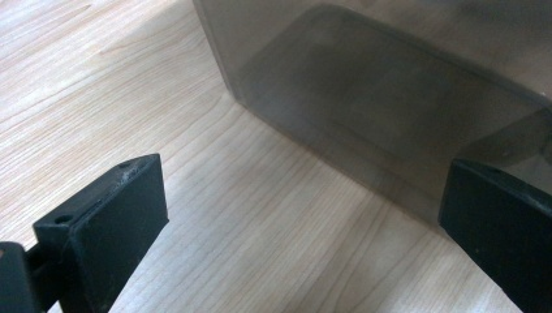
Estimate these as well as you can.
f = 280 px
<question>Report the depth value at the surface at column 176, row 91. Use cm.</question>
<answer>18.6</answer>
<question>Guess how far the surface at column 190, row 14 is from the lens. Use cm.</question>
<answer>22.3</answer>
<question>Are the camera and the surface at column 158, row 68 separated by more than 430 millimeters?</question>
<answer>no</answer>
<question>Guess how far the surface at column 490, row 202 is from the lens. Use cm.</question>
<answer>7.0</answer>
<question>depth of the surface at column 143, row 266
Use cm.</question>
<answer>13.5</answer>
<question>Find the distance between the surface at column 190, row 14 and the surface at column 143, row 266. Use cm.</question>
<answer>18.7</answer>
